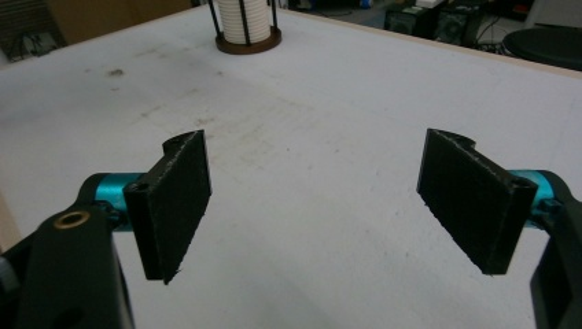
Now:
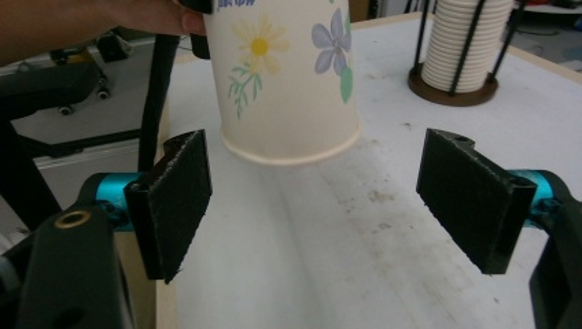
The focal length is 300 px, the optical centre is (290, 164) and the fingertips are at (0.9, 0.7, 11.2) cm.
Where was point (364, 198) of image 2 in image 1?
[191, 126]
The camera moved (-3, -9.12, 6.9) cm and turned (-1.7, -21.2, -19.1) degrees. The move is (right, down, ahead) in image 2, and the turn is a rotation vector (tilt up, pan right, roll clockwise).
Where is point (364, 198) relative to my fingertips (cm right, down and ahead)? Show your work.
Match in image 1: (191, 126)
Lens distortion: small
With the camera's turn undone = (191, 126) rotated by (1.7, 21.2, 19.1) degrees = (322, 108)
Parallax in y = 108 − 198 = -90 px
Pixels from centre = 108 − 164 = -56 px
Depth = (focal length × move down − pixels from centre × move ahead) / parallax = (300 × (-9.12) − (-56) × 6.9) / (-90) = (-2736 − (-386.4)) / (-90) = -2349.6 / (-90) = 26.1 cm
Right of the camera = (x − centre x) × depth / focal length = (364 − 290) × 26.1 / 300 = 6.4 cm
Down from the camera = (y − centre y) × depth / focal length = (198 − 164) × 26.1 / 300 = 3.0 cm
Offset = (right, down, depth) − fingertips = (6.4, 3.0, 26.1) − (0.9, 0.7, 11.2) = (5.5, 2.3, 14.9) cm
Between the fingers? no
